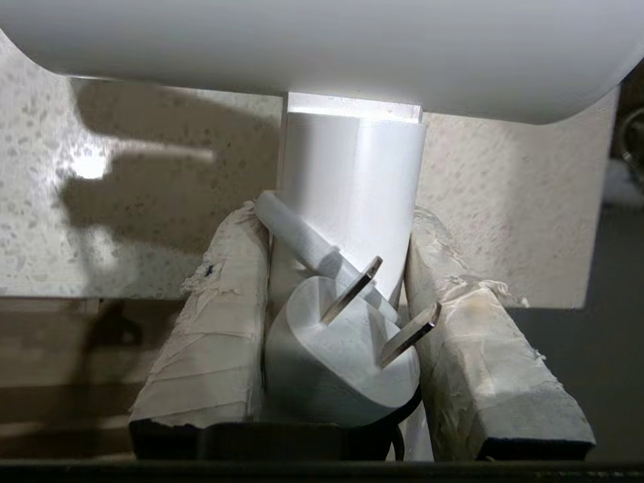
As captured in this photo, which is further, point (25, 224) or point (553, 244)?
point (553, 244)

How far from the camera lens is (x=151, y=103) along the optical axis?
20.6 cm

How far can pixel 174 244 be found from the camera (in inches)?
8.50

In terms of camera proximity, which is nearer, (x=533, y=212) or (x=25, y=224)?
(x=25, y=224)

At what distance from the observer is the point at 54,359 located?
0.650 ft

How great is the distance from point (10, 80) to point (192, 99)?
0.079m

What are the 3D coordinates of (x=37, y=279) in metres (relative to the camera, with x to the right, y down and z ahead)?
(-0.130, 0.017, 0.188)

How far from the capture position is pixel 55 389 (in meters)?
0.201

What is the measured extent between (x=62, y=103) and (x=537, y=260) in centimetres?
33.4

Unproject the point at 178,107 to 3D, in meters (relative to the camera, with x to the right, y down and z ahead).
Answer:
(-0.073, -0.068, 0.213)

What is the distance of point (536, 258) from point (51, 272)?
329 millimetres

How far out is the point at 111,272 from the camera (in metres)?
0.202

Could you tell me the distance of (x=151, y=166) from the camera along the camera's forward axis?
8.19 inches

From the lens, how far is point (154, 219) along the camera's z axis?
0.211 m

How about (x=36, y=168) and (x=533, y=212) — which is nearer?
(x=36, y=168)

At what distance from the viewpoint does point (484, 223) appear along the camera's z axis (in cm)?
31.4

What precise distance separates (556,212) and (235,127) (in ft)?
0.874
